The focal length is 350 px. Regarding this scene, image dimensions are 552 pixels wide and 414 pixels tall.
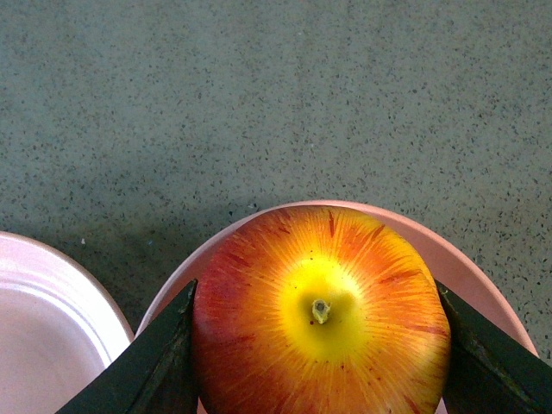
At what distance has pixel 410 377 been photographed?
2.77 inches

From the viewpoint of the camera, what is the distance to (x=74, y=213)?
7.37 inches

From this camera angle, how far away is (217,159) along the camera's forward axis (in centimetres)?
20.8

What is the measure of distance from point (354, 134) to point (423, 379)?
0.171 m

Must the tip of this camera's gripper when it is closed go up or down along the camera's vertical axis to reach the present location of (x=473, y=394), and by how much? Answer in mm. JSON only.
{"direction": "down", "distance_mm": 19}

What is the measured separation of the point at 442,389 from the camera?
7.5cm

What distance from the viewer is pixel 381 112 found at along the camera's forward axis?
22.8cm

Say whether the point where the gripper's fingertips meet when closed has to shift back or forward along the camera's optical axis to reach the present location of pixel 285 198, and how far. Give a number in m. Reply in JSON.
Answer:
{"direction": "forward", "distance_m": 0.095}

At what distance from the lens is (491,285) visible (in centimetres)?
11.6

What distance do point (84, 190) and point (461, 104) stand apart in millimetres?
246

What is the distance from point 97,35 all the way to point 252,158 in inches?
6.43

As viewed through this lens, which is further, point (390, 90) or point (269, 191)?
point (390, 90)

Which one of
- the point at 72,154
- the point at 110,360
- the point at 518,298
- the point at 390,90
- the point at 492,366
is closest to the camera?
the point at 492,366

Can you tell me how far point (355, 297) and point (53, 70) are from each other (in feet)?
0.871

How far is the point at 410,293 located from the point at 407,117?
17.8cm

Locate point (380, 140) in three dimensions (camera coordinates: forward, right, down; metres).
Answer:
(0.217, 0.066, -0.046)

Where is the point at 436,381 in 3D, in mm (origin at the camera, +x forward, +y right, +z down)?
(73, 34, 36)

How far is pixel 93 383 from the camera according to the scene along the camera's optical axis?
0.204 ft

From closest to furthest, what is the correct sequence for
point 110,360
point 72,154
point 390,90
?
point 110,360 < point 72,154 < point 390,90

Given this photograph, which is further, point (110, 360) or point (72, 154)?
point (72, 154)

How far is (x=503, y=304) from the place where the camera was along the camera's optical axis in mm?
113

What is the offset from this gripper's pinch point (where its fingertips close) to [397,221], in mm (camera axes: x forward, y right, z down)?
(25, 36, -18)

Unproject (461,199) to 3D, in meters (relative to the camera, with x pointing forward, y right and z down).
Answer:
(0.199, 0.108, -0.007)

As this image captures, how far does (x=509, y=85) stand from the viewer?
0.795ft

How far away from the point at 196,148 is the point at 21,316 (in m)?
0.123

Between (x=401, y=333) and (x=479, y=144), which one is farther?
(x=479, y=144)

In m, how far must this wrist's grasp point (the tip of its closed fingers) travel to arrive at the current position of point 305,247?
0.023
